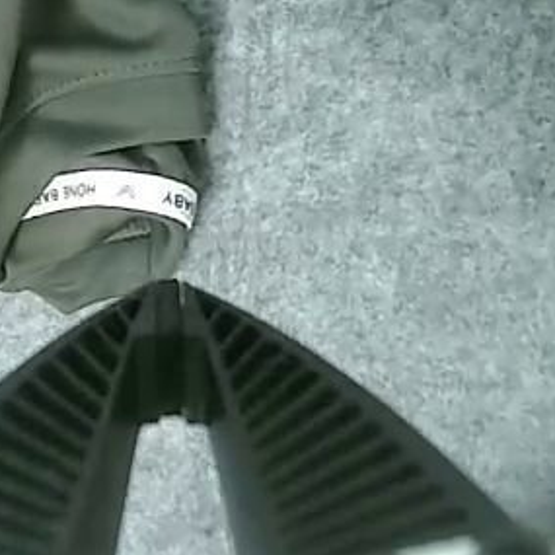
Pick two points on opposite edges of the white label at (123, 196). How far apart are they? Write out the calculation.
Real size ≈ 4.4 cm
Edge pixels: (40, 193), (196, 200)
Size in pixels = √((196 − 40)² + (200 − 193)²) = 156 px
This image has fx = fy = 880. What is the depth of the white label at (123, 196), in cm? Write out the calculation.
Distance = focal length × real size ÷ size in pixels = 880 × 4.4 ÷ 156 = 24.8 cm
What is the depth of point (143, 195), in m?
0.232
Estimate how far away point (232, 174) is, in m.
0.250
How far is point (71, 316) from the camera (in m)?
0.262
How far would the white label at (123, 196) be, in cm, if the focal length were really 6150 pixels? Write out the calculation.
Distance = focal length × real size ÷ size in pixels = 6150 × 4.4 ÷ 156 = 173.5 cm
